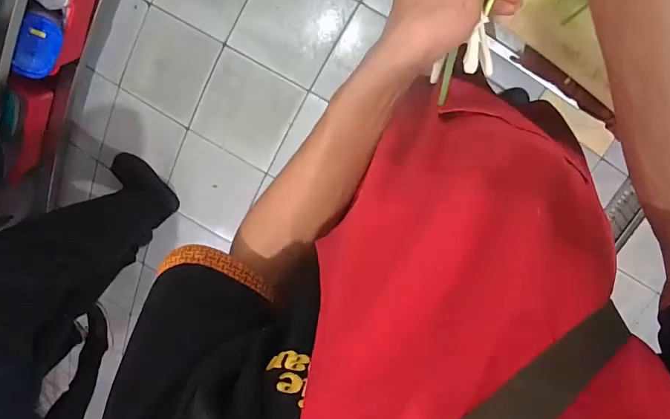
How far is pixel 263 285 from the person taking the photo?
0.359m

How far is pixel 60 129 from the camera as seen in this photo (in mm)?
1402

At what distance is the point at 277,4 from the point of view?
1.226m

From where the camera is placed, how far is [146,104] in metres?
1.425

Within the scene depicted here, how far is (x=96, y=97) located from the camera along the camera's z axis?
1.422 metres

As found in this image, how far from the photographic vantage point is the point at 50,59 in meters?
1.070

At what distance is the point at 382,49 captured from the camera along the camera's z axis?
1.039ft

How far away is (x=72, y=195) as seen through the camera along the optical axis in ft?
5.050

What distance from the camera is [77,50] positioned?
1.201 metres
